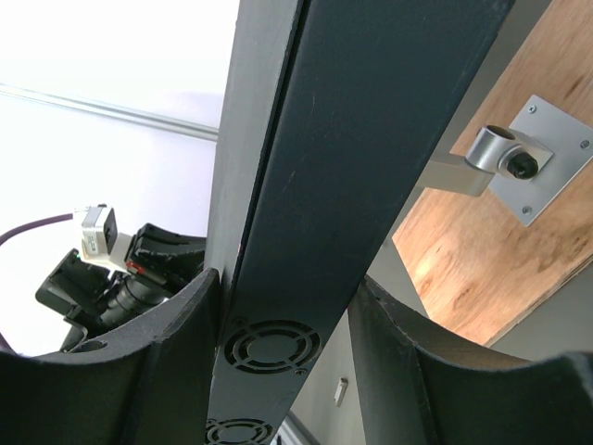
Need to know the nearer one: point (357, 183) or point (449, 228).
Point (357, 183).
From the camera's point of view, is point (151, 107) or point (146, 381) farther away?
Point (151, 107).
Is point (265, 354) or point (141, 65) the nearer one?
Point (265, 354).
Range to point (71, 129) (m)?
0.908 m.
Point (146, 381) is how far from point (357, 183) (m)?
0.065 m.
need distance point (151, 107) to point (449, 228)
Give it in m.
0.811 m.
